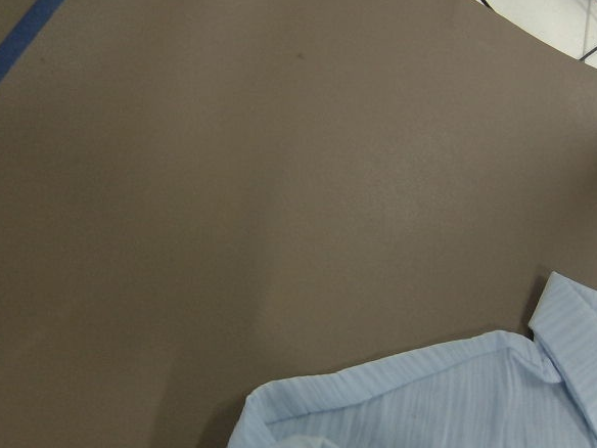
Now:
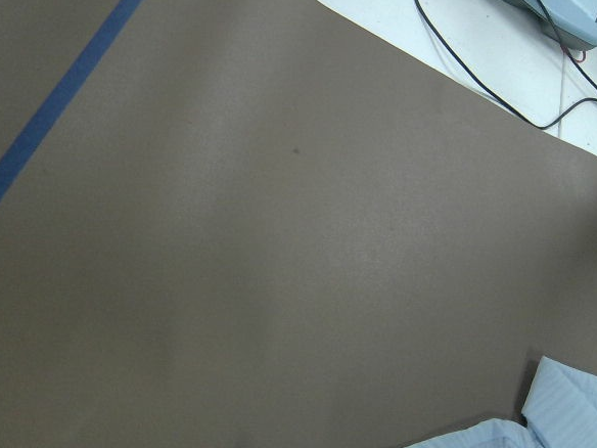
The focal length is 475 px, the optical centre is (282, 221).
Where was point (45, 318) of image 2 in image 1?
[41, 200]
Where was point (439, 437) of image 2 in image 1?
[440, 341]
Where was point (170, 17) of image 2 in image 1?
out of view
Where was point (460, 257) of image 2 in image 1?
[469, 170]
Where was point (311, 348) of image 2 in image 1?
[310, 247]
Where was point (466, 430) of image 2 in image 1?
[469, 339]
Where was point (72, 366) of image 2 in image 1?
[68, 247]
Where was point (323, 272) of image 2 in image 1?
[325, 175]
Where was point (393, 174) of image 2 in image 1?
[401, 85]
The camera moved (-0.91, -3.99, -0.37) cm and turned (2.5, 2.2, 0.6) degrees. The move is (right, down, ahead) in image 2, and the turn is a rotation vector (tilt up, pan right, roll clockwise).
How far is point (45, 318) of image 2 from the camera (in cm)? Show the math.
Same point in image 1: (41, 200)
Lens distortion: small
With the camera's turn undone = (41, 200) rotated by (-2.5, -2.2, -0.6) degrees = (18, 223)
Disparity in y = 223 - 318 = -95 px
Pixels from centre = 223 - 221 = 2 px
Depth = (focal length * move down - pixels from centre * move ahead) / disparity = (475 * (-3.99) - 2 * (-0.37)) / (-95) = (-1895.25 - (-0.74)) / (-95) = -1894.51 / (-95) = 19.9 cm
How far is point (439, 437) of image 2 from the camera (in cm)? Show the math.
Same point in image 1: (440, 341)
Lens distortion: small
With the camera's turn undone = (440, 341) rotated by (-2.5, -2.2, -0.6) degrees = (423, 360)
Disparity in y = 360 - 437 = -77 px
Pixels from centre = 360 - 221 = 139 px
Depth = (focal length * move down - pixels from centre * move ahead) / disparity = (475 * (-3.99) - 139 * (-0.37)) / (-77) = (-1895.25 - (-51.43)) / (-77) = -1843.82 / (-77) = 23.9 cm
